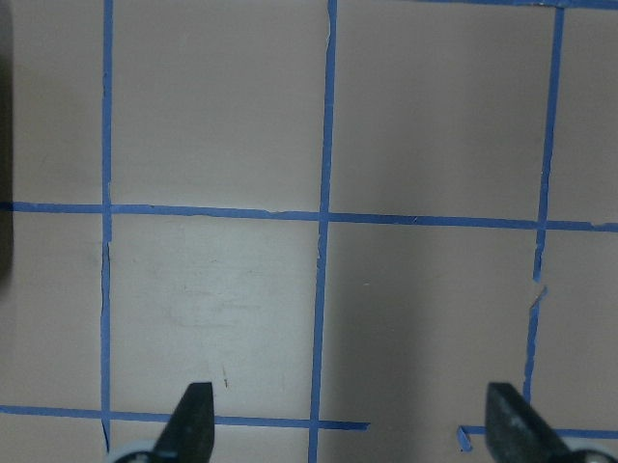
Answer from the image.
Question: What's the depth to the spot at pixel column 140, row 247?
(1) 0.08 m (2) 0.15 m (3) 0.27 m (4) 0.51 m
Answer: (4) 0.51 m

Question: What's the depth to the spot at pixel column 381, row 35?
(1) 0.48 m (2) 0.31 m
Answer: (1) 0.48 m

Question: What's the depth to the spot at pixel column 567, row 161?
(1) 0.49 m (2) 0.88 m
Answer: (1) 0.49 m

Question: What's the depth to the spot at pixel column 340, row 234?
(1) 0.51 m (2) 0.24 m
Answer: (1) 0.51 m

Question: What's the depth to the spot at pixel column 535, row 259?
(1) 0.98 m (2) 0.51 m
Answer: (2) 0.51 m

Question: What's the depth to the spot at pixel column 37, row 323?
(1) 0.52 m (2) 0.27 m
Answer: (1) 0.52 m

